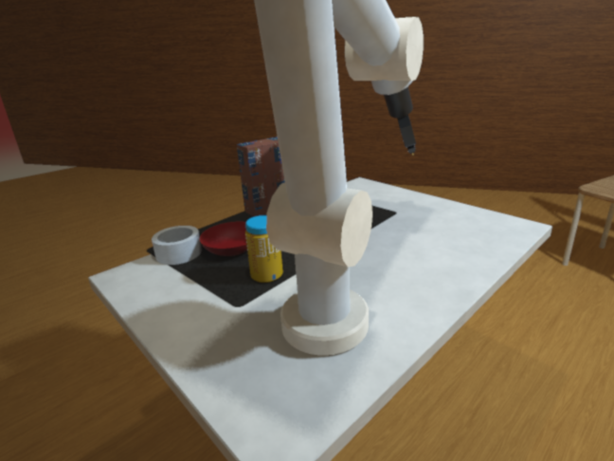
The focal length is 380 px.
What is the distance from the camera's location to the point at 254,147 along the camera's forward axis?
0.993 metres

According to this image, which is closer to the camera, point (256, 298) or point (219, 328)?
point (219, 328)

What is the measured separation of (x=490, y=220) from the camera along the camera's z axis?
3.193 feet

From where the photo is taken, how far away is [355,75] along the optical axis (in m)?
0.725

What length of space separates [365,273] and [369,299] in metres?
0.087

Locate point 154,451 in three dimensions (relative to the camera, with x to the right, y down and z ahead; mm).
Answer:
(-485, 707, 1288)

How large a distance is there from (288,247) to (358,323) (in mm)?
164

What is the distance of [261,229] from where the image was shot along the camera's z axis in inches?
28.17

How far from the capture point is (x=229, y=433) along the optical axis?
47.8cm

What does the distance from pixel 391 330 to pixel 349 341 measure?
8.6cm

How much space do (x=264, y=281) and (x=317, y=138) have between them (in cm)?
38.4

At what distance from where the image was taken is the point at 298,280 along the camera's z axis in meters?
0.586

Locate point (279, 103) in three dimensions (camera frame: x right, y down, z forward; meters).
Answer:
(-0.033, -0.148, 0.444)

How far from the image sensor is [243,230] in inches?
37.26

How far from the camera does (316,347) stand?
57.4cm

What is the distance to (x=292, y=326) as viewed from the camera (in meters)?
0.593

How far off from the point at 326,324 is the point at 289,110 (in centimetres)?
32.5

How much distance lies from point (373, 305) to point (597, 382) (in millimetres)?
1270

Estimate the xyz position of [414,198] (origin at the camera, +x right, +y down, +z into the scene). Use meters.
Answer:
(0.324, -0.095, 1.138)
